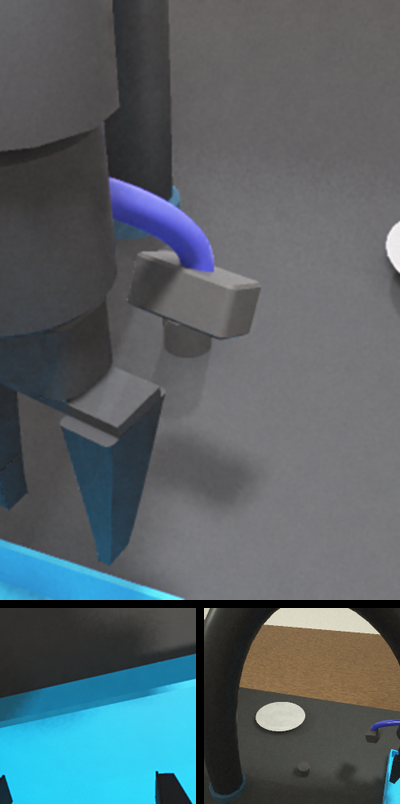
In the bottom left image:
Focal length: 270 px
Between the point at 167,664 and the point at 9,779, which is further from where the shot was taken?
The point at 9,779
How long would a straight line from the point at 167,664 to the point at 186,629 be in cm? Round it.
~2 cm
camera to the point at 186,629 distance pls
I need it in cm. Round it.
~13 cm
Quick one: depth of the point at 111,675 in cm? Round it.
~14 cm
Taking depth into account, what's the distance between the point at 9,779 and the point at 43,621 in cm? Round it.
~11 cm
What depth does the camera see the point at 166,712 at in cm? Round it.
~15 cm
